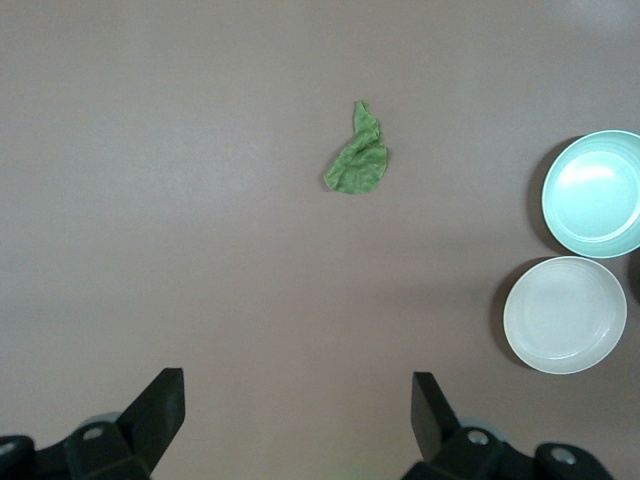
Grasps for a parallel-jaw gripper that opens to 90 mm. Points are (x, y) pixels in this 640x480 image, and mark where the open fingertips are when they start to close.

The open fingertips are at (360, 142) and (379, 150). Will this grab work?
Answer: No

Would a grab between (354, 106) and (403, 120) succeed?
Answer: No

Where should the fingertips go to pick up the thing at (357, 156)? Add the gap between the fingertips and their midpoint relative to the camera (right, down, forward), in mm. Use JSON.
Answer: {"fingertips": [[340, 145], [390, 162]], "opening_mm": 84, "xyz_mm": [68, -143, 616]}

